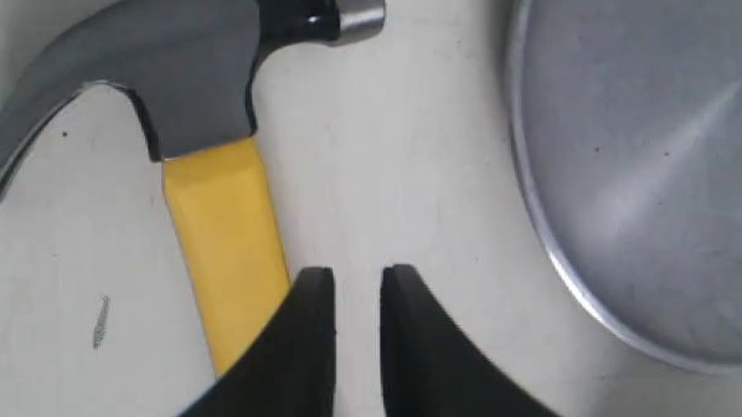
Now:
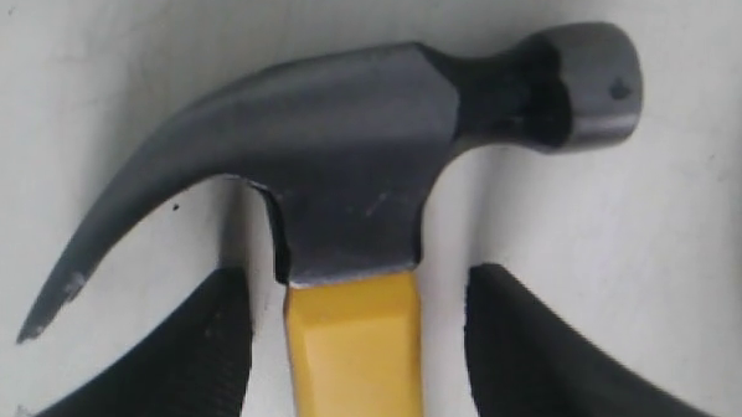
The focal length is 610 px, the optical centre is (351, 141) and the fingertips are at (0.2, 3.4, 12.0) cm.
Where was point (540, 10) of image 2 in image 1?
out of view
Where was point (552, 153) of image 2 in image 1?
[336, 46]
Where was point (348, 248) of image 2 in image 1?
[199, 124]
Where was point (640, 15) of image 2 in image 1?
out of view
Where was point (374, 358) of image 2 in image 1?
[234, 203]
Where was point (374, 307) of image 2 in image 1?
[227, 166]
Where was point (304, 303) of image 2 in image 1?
[174, 170]
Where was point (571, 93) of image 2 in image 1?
out of view
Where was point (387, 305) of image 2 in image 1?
[237, 163]
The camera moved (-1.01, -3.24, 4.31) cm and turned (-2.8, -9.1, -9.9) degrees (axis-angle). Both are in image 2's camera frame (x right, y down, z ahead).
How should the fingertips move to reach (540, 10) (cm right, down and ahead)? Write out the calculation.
Match in image 1: out of view, so can't triangulate
Estimated depth: about 11.9 cm
Right of the camera = (x - centre x) * depth / focal length = (540 - 351) * 11.9 / 610 = 3.7 cm
Down from the camera = (y - centre y) * depth / focal length = (10 - 141) * 11.9 / 610 = -2.6 cm
Offset = (right, down, depth) - fingertips = (3.7, -2.6, 11.9) - (0.2, 3.4, 12.0) = (3.5, -6.0, -0.1) cm
If I closed now, would that point be between the fingertips? no
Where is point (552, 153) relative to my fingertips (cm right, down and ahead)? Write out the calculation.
Match in image 1: (336, 46)
Lens distortion: small
Without the rotation = (336, 46) rotated by (2.8, 9.1, 9.9) degrees = (453, 21)
Disparity in y = 21 - 153 = -132 px
Pixels from centre = 21 - 141 = -120 px
Depth = (focal length * move down - pixels from centre * move ahead) / disparity = (610 * (-3.24) - (-120) * 4.31) / (-132) = (-1976.4 - (-517.2)) / (-132) = -1459.2 / (-132) = 11.1 cm
Right of the camera = (x - centre x) * depth / focal length = (552 - 351) * 11.1 / 610 = 3.7 cm
Down from the camera = (y - centre y) * depth / focal length = (153 - 141) * 11.1 / 610 = 0.2 cm
Offset = (right, down, depth) - fingertips = (3.7, 0.2, 11.1) - (0.2, 3.4, 12.0) = (3.5, -3.2, -0.9) cm
If I closed now, would that point be between the fingertips? no
